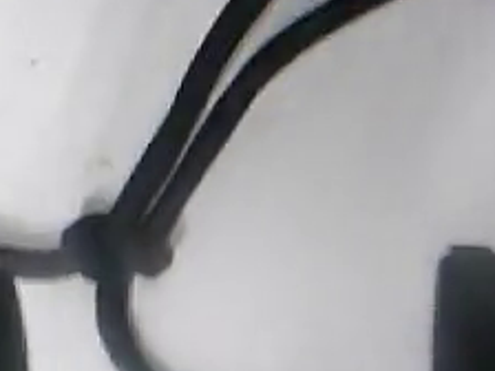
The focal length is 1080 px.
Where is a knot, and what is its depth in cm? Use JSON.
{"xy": [100, 248], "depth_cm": 25.6}
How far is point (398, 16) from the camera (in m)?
0.252
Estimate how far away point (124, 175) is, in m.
0.258
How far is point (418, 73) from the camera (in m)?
0.252
